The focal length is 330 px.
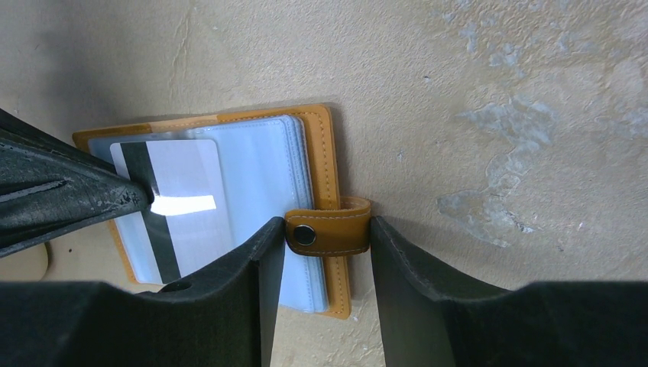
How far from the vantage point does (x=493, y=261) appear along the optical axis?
13.9cm

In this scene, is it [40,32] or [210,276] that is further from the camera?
[40,32]

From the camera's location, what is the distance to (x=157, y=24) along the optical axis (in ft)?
0.51

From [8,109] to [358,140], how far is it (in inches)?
9.23

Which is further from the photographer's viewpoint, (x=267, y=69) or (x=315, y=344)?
(x=315, y=344)

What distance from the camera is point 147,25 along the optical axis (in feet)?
0.51

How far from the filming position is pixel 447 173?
0.437 feet

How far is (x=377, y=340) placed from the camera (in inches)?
6.91

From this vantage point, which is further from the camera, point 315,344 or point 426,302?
point 315,344

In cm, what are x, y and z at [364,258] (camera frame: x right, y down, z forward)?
(1.6, 3.3, 16.0)

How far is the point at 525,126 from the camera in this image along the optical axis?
118 millimetres

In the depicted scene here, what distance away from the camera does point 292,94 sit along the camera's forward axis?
14.4cm

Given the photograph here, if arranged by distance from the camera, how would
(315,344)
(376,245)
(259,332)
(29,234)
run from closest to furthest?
1. (259,332)
2. (376,245)
3. (29,234)
4. (315,344)

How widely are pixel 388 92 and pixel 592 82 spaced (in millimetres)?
67

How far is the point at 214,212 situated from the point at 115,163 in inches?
2.37

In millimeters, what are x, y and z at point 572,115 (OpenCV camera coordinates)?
(83, -25, 112)

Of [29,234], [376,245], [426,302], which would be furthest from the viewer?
[29,234]

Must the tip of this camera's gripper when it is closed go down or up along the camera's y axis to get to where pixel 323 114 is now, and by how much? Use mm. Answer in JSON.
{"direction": "up", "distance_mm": 46}

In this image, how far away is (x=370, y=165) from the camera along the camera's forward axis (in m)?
0.14

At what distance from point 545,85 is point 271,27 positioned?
0.347 ft

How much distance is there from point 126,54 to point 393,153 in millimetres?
143

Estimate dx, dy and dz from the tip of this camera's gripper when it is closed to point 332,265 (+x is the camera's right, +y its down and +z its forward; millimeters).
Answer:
(2, 21, 8)

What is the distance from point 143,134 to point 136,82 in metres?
0.03

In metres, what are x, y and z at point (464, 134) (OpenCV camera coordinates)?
(0.051, -0.021, 0.126)

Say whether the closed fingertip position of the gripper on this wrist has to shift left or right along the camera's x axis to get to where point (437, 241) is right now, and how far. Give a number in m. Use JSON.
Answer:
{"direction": "right", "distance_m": 0.048}

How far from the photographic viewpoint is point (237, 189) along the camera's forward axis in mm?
155

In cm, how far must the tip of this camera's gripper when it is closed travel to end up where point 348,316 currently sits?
5.5
